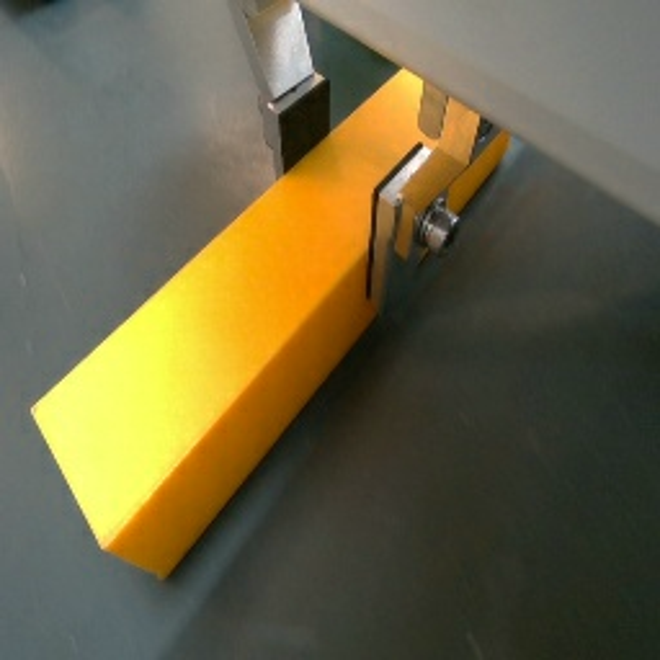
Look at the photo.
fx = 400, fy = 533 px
What depth would a depth sensor at the camera report for the spot at [553, 341]? -> 155 millimeters
is the camera less than 310 millimeters away from the spot at [114, 259] -> yes
Give an estimate of the distance between the spot at [563, 504] and the spot at [127, 225]. -> 188 millimeters
Please compute the straight-line distance between the spot at [290, 362] and the spot at [326, 571]. -> 50 millimeters
